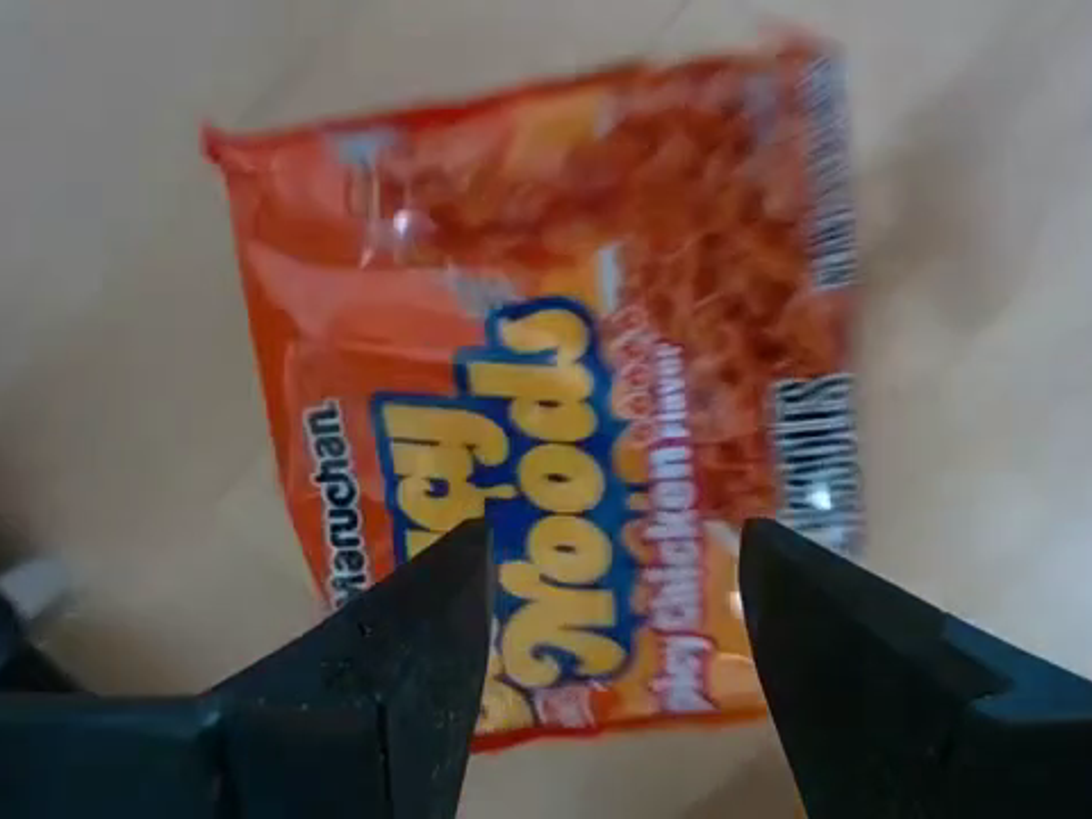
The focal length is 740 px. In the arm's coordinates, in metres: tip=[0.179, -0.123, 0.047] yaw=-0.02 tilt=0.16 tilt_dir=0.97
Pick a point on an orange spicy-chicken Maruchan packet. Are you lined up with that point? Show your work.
Orange spicy-chicken Maruchan packet: at (563, 387)
Going straight down, the gripper lands at: (591, 496)
Error right in the image ~ -0.005 m
Error up in the image ~ 0.020 m
Image right, in the arm's axes = (cos(yaw), sin(yaw)) = (cos(-0.02), sin(-0.02)) = (1.000, -0.020)
Image up, in the arm's axes = (-sin(yaw), cos(yaw)) = (0.020, 1.000)
Move = error right * image right + error up * image up = -0.005 * (1.000, -0.020) + 0.020 * (0.020, 1.000) = (-0.005, 0.020) m
Target = tip + move = (0.179, -0.123) + (-0.005, 0.020) = (0.174, -0.103) m
Distance to move = sqrt((-0.005)**2 + 0.020**2) = 0.021 m
Lined up (within 0.02 m)? 0.021 >= 0.02, so no
